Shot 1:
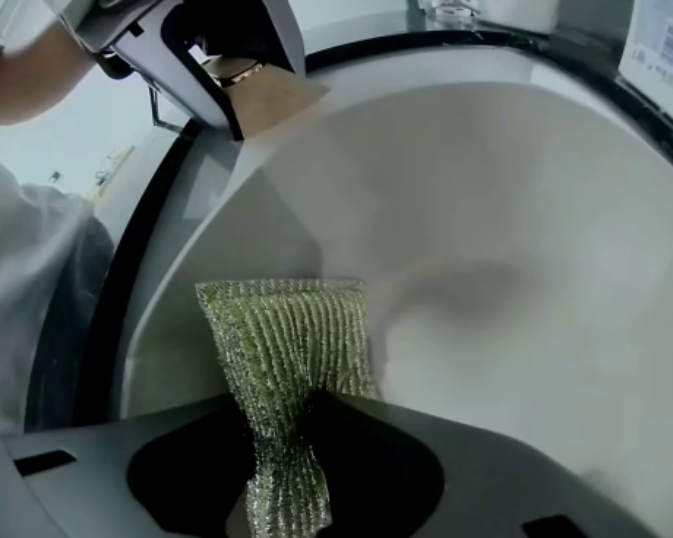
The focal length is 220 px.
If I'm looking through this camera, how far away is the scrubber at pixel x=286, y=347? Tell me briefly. The depth is 0.092 m.
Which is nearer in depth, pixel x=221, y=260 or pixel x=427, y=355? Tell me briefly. Should be pixel x=221, y=260.
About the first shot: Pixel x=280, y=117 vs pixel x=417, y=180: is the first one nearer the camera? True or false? True.
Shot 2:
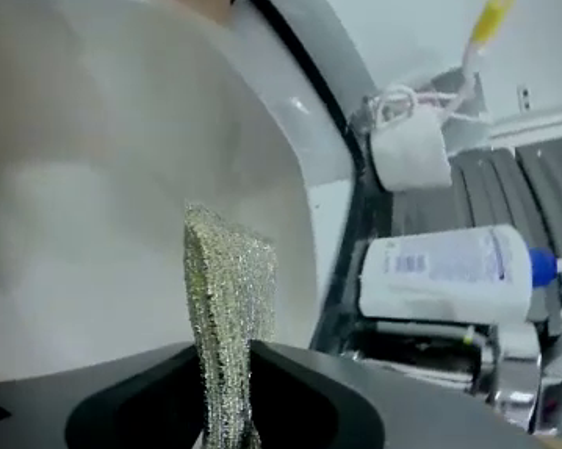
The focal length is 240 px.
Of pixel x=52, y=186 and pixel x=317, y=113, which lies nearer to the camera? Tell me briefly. Pixel x=52, y=186 is closer to the camera.
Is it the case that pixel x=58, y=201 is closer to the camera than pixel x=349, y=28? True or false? True.
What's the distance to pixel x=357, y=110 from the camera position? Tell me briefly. Its depth is about 0.271 m.
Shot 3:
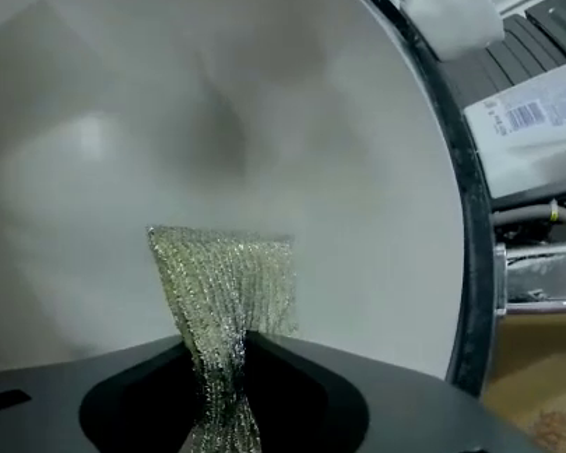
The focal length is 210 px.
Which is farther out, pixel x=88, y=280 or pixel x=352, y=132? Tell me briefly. Pixel x=352, y=132.
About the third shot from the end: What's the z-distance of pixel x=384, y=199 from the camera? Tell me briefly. It's roughly 0.119 m from the lens.
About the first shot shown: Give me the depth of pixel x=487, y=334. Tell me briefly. Looks like 0.123 m.
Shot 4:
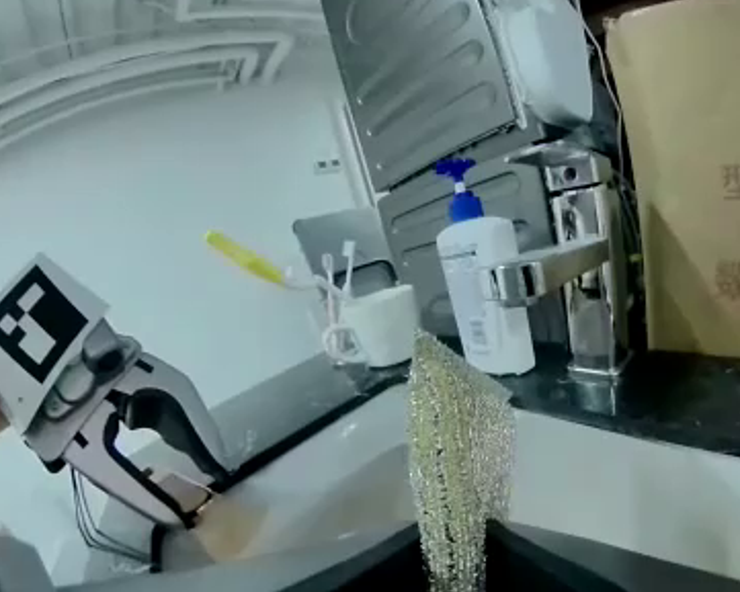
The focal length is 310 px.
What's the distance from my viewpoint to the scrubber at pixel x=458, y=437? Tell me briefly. Estimated at 0.079 m.
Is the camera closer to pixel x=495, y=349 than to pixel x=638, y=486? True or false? False.
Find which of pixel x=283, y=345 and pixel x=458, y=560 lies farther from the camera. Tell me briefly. That's pixel x=283, y=345.
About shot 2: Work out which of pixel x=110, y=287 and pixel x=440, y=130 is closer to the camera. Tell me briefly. The nearer one is pixel x=110, y=287.
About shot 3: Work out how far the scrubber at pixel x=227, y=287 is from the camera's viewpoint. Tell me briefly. 0.098 m, roughly.
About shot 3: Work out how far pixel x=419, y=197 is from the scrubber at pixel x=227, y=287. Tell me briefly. 0.123 m or so.
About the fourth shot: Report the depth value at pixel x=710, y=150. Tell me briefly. I'd estimate 0.127 m.
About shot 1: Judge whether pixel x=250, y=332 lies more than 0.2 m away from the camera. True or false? False.
